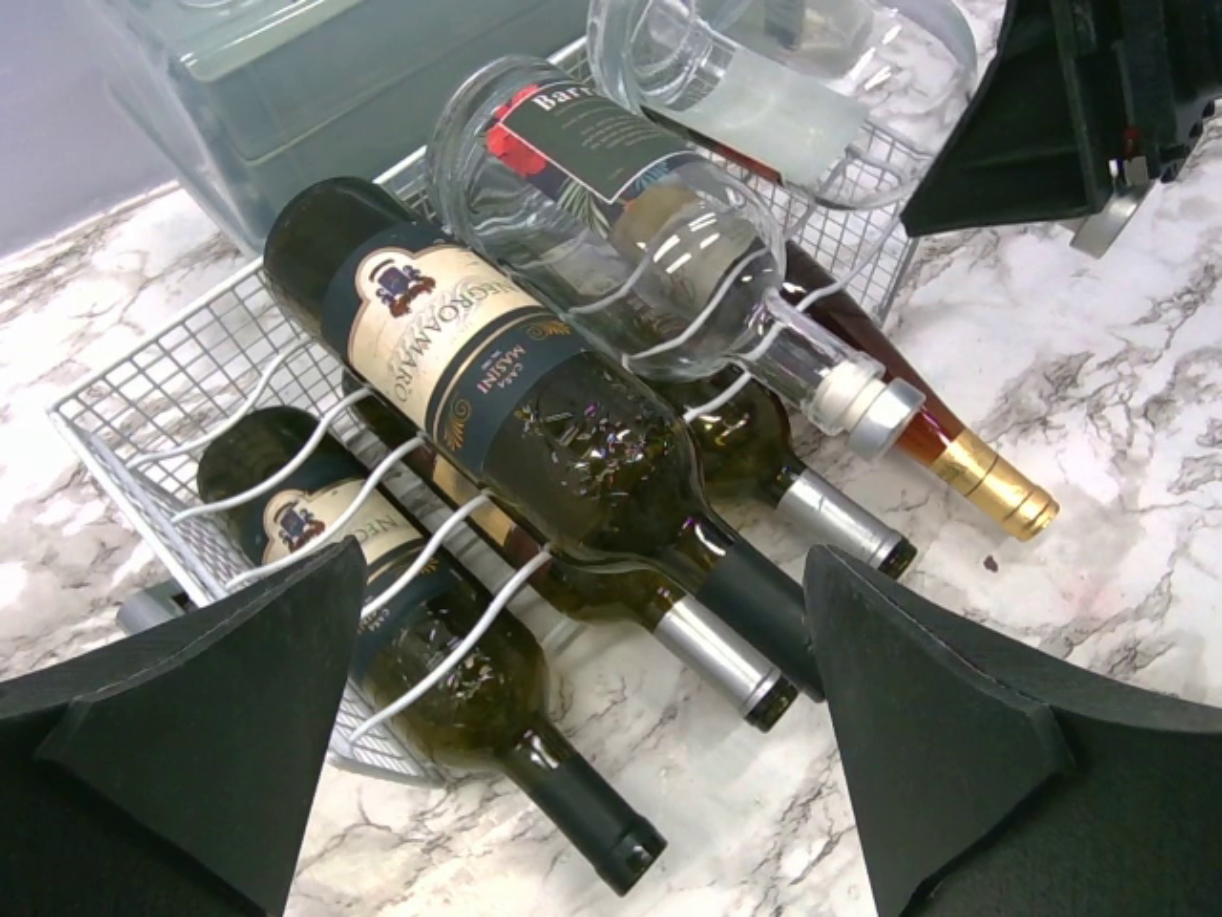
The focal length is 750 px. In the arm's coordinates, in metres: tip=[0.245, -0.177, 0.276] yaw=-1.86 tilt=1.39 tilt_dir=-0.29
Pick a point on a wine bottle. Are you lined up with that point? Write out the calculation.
Wine bottle: at (579, 449)
Going straight down, the gripper lands at: (626, 762)
Gap right in the picture ≈ -0.011 m
Gap up in the picture ≈ 0.081 m
Picture right, in the arm's axes = (cos(yaw), sin(yaw)) = (cos(-1.86), sin(-1.86)) = (-0.285, -0.958)
Picture up, in the arm's axes = (-sin(yaw), cos(yaw)) = (0.958, -0.285)
Move = gap right × picture right + gap up × picture up = -0.011 × (-0.285, -0.958) + 0.081 × (0.958, -0.285) = (0.081, -0.013) m
Goal = tip + move = (0.245, -0.177) + (0.081, -0.013) = (0.326, -0.190) m
Distance to move = √(0.081² + (-0.013)²) = 0.082 m
Lined up (within 0.02 m)? 0.082 ≥ 0.02, so no
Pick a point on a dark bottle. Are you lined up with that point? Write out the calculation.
Dark bottle: at (638, 597)
Going straight down, the gripper lands at: (626, 762)
Gap right in the picture ≈ 0.008 m
Gap up in the picture ≈ 0.066 m
Picture right, in the arm's axes = (cos(yaw), sin(yaw)) = (cos(-1.86), sin(-1.86)) = (-0.285, -0.958)
Picture up, in the arm's axes = (-sin(yaw), cos(yaw)) = (0.958, -0.285)
Move = gap right × picture right + gap up × picture up = 0.008 × (-0.285, -0.958) + 0.066 × (0.958, -0.285) = (0.061, -0.026) m
Goal = tip + move = (0.245, -0.177) + (0.061, -0.026) = (0.306, -0.203) m
Distance to move = √(0.061² + (-0.026)²) = 0.066 m
Lined up (within 0.02 m)? 0.066 ≥ 0.02, so no
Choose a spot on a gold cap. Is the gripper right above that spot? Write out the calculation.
Gold cap: at (969, 467)
Going straight down, the gripper lands at: (626, 762)
Gap right in the picture ≈ 0.185 m
Gap up in the picture ≈ 0.139 m
Picture right, in the arm's axes = (cos(yaw), sin(yaw)) = (cos(-1.86), sin(-1.86)) = (-0.285, -0.958)
Picture up, in the arm's axes = (-sin(yaw), cos(yaw)) = (0.958, -0.285)
Move = gap right × picture right + gap up × picture up = 0.185 × (-0.285, -0.958) + 0.139 × (0.958, -0.285) = (0.080, -0.217) m
Goal = tip + move = (0.245, -0.177) + (0.080, -0.217) = (0.325, -0.394) m
Distance to move = √(0.080² + (-0.217)²) = 0.231 m
Lined up (within 0.02 m)? 0.231 ≥ 0.02, so no
